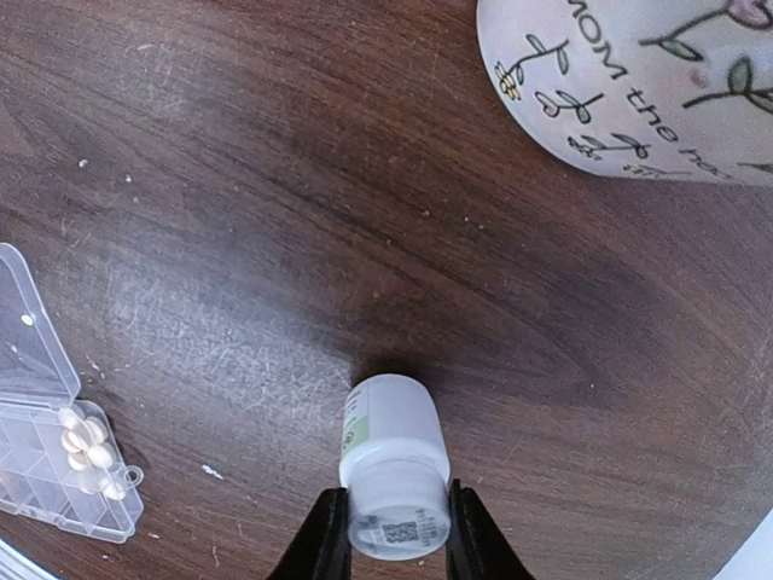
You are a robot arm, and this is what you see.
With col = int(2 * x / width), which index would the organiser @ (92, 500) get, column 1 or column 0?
column 0

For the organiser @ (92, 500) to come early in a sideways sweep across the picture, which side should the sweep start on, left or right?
left

